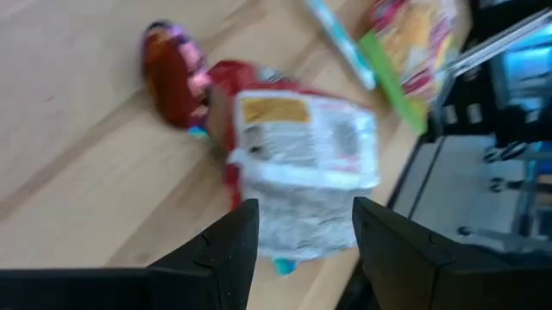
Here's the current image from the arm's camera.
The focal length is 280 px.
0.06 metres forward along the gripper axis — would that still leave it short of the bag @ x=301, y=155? No
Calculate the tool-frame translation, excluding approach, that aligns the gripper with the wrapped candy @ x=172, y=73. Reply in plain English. Aligning the claw with the wrapped candy @ x=172, y=73 in the end effector's frame takes 0.057 metres left and 0.048 metres up.
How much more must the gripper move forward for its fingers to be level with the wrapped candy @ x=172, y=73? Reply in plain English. The axial distance from the jaws to the wrapped candy @ x=172, y=73 is 0.033 metres.
